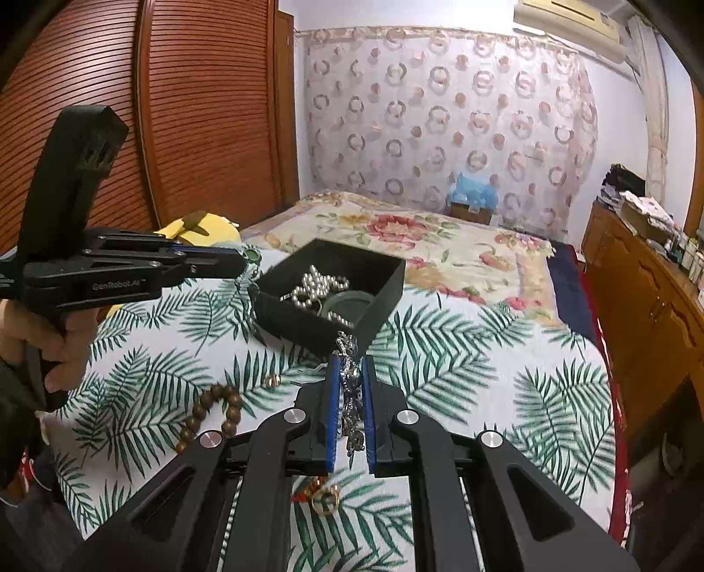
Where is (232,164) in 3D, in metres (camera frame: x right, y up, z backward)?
(-0.519, 0.581, -1.011)

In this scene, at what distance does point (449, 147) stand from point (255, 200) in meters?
1.411

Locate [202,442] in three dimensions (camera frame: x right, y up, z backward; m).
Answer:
(-0.043, -0.042, -0.061)

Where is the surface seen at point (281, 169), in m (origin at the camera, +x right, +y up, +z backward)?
(-0.373, 0.691, -1.325)

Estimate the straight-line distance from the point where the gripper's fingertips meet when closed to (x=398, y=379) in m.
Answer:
0.128

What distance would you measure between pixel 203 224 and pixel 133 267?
2.416 ft

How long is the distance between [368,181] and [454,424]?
2.157m

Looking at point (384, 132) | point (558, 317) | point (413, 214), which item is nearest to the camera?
point (558, 317)

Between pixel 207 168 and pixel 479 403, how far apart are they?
45.18 inches

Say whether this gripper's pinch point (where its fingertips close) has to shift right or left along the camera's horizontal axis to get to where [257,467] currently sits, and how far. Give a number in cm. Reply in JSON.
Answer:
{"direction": "left", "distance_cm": 2.5}

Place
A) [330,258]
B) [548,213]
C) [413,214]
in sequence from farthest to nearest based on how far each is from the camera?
[548,213] > [413,214] > [330,258]

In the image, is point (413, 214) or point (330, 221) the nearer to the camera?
point (330, 221)

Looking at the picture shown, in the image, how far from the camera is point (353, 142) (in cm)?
192.6

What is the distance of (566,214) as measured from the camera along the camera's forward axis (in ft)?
4.811

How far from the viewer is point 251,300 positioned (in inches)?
10.81

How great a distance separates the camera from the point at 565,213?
1.467m

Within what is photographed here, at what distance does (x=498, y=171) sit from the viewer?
161.0 centimetres

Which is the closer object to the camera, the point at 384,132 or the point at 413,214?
the point at 413,214

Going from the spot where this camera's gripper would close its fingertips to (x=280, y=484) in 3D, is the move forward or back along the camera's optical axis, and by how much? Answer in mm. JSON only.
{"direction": "back", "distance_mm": 76}

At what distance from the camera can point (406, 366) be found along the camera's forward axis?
9.99 inches

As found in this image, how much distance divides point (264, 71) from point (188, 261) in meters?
1.353

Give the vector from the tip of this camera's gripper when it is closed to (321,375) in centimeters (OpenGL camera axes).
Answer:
(-2.9, -3.8, -11.9)

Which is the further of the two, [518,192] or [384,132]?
[384,132]

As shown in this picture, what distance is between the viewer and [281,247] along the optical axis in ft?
3.260

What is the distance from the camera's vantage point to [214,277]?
0.526 ft

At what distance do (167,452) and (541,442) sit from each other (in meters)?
0.332

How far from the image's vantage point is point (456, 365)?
0.250 metres
